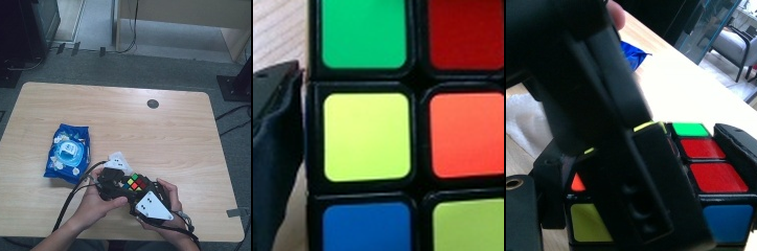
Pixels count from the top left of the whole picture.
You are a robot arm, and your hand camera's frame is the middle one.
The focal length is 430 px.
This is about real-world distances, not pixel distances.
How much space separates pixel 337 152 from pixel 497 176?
3.0 cm

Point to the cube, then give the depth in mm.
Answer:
[463, 140], 80 mm

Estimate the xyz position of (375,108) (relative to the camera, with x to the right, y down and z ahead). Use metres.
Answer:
(0.000, -0.003, 0.078)

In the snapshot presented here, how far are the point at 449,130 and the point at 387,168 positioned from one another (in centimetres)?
1.3

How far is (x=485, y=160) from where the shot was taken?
0.264 feet

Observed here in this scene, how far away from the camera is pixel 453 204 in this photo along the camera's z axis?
80mm

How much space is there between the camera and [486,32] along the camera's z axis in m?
0.080

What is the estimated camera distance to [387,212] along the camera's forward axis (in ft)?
0.258

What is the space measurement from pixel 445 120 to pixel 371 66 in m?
0.017

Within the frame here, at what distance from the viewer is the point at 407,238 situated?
79 millimetres

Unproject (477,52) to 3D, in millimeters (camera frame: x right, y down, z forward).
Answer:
(19, -14, 80)

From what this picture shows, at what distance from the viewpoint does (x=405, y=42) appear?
7.9 cm

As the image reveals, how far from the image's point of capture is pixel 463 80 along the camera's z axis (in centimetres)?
8.0

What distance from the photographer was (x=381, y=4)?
3.07 inches
